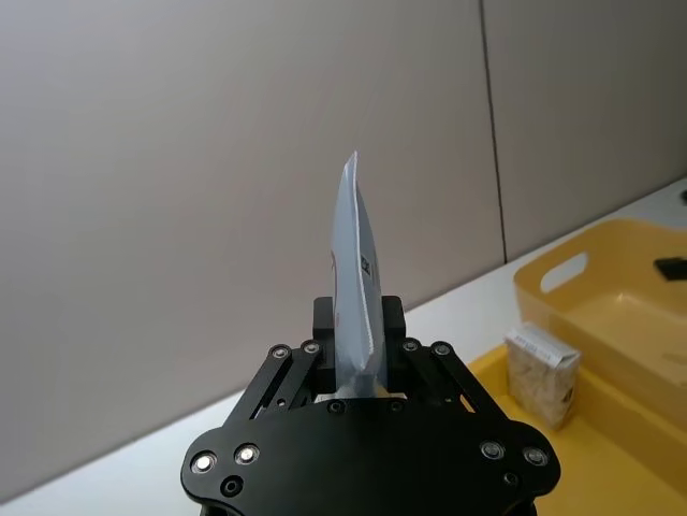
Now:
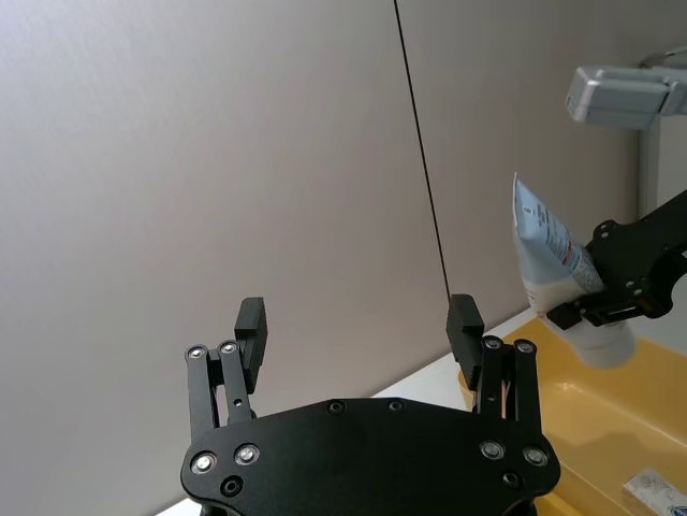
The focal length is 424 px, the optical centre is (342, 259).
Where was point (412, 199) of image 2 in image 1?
[468, 101]
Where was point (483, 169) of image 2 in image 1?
[545, 70]
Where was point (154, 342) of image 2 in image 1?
[212, 236]
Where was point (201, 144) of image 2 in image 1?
[257, 30]
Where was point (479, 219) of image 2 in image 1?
[535, 127]
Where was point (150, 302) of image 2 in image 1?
[209, 196]
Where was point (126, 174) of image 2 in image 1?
[184, 60]
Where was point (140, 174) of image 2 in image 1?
[197, 61]
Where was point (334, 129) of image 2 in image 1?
[392, 18]
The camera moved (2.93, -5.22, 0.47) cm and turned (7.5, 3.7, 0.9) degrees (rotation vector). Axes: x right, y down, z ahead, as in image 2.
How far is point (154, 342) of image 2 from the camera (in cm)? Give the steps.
Match in image 1: (212, 236)
Lens distortion: small
Corrected for the turn = (212, 236) rotated by (-7.5, -3.7, -0.9) degrees = (181, 294)
Disparity in y = 294 − 342 = -48 px
Pixels from centre = 294 − 259 = 35 px
Depth = (focal length × move down − pixels from centre × move ahead) ÷ disparity = (424 × (-5.22) − 35 × 0.47) ÷ (-48) = (-2213.28 − 16.45) ÷ (-48) = -2229.73 ÷ (-48) = 46.5 cm
